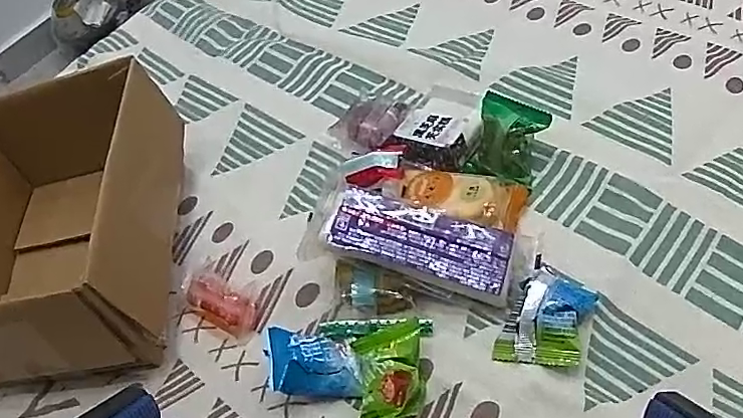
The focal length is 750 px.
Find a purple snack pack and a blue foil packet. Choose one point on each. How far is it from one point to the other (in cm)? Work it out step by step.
Purple snack pack: pixel (458, 256), depth ≈ 41.3 cm
Blue foil packet: pixel (307, 366), depth ≈ 38.1 cm
Gap across the image ≈ 9.7 cm
Depth gap = 41.3 − 38.1 = 3.2 cm
Total distance = √(gap across the image² + depth gap²) = √(9.7² + 3.2²) = 10.2 cm
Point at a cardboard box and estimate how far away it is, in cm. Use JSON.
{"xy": [45, 247], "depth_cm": 52.0}
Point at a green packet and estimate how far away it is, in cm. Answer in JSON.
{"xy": [503, 153], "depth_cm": 46.8}
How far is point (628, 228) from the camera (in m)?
0.442
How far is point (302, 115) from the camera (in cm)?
57.6
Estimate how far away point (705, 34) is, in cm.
55.0
